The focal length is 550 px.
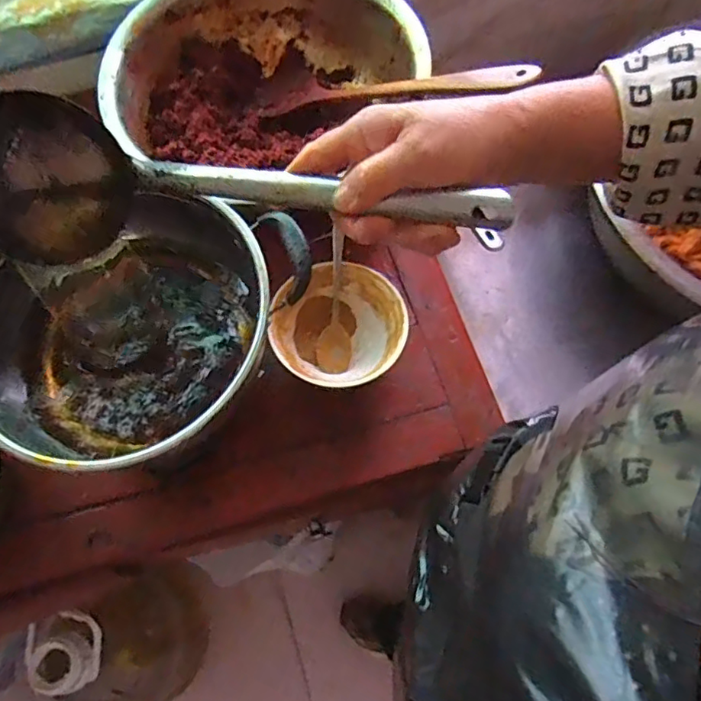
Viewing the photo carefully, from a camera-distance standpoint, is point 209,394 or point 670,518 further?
point 209,394

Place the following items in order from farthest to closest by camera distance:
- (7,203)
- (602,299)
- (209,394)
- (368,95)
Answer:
(602,299), (368,95), (209,394), (7,203)

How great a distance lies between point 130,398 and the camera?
0.484 metres

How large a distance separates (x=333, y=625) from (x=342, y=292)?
38.03 inches

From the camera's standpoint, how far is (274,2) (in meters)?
0.712

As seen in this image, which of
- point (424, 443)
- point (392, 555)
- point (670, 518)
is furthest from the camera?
point (392, 555)

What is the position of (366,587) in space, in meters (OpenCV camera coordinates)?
(0.033, 0.550, 1.287)

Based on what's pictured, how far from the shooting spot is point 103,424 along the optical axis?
0.474 meters

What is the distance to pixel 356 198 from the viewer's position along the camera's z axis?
31.4cm

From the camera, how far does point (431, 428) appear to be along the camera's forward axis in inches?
22.20

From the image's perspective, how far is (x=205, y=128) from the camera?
0.663 metres

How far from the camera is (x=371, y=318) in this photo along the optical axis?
0.589 m

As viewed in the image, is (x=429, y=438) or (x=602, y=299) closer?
(x=429, y=438)

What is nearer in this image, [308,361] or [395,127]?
[395,127]

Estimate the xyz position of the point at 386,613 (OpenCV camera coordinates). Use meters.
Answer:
(0.078, 0.603, 1.276)

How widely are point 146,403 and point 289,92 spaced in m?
0.450

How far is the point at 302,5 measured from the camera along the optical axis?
710 millimetres

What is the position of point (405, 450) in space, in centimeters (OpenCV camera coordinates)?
(5.4, 10.1, 56.2)

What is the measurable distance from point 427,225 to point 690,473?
0.181 meters

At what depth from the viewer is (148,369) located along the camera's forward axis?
49.6 centimetres

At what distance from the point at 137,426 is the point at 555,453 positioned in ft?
1.127

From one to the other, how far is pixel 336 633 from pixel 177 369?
3.308 feet

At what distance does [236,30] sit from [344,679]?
1287mm
